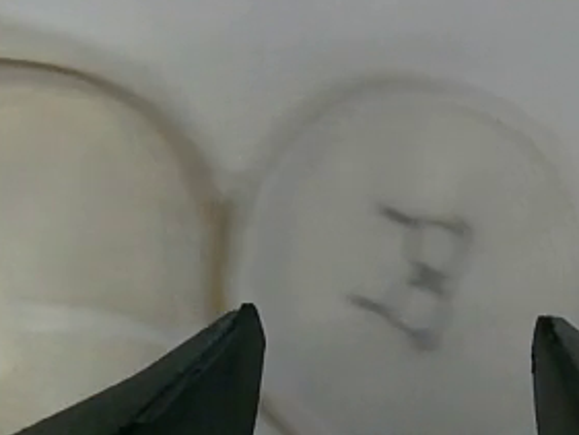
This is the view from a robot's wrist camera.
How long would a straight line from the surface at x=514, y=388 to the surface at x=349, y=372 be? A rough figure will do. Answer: They're about 7 cm apart.
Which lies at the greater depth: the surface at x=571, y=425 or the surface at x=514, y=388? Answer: The surface at x=514, y=388, I'd say.
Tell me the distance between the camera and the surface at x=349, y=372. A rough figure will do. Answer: The depth is 31 cm.
